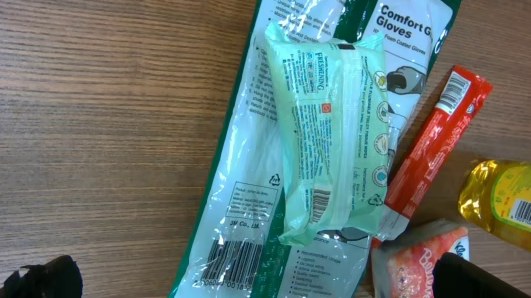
1. Pushing the bottle seen at [520, 201] over toward the pale green wipes packet seen at [327, 74]: right or left, camera view?
left
2. Counting pixel columns from the left edge, does the bottle seen at [520, 201] come before the middle column?
no
